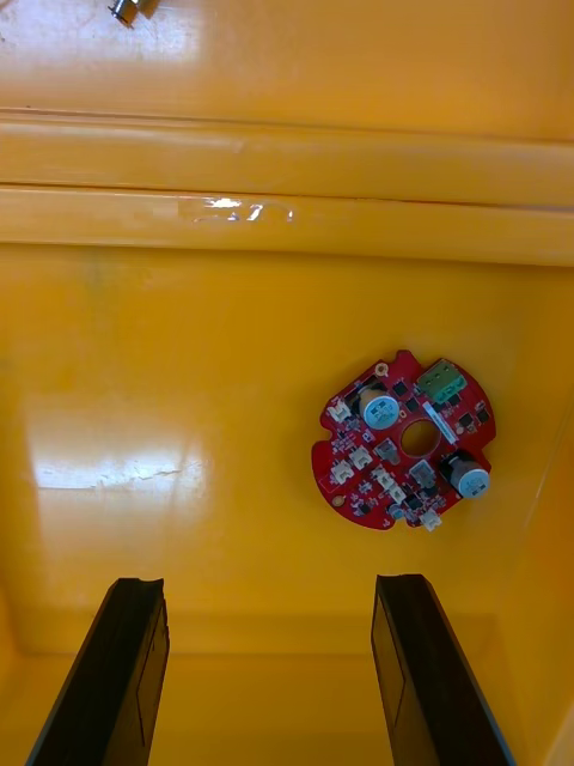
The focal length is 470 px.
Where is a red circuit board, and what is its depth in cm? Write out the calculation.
Location: (469, 419)
Opposite edges: (333, 508), (471, 377)
Span in the image = sqrt((471 - 333)**2 + (508 - 377)**2) = 190 px
True span ~ 9.1 cm
Distance = focal length * true span / span in the image = 470 * 9.1 / 190 = 22.5 cm
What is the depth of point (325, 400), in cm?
22.3
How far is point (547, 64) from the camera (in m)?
0.17
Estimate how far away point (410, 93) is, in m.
0.17
